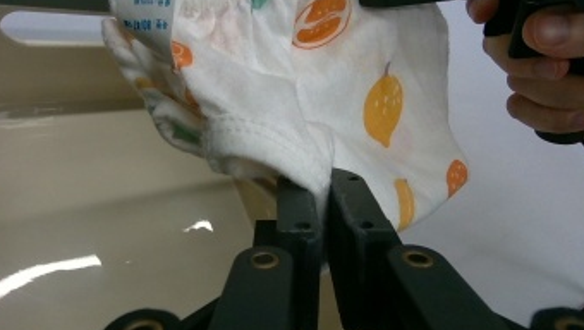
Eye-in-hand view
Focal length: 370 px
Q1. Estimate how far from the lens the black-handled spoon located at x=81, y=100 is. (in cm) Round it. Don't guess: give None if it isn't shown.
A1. None

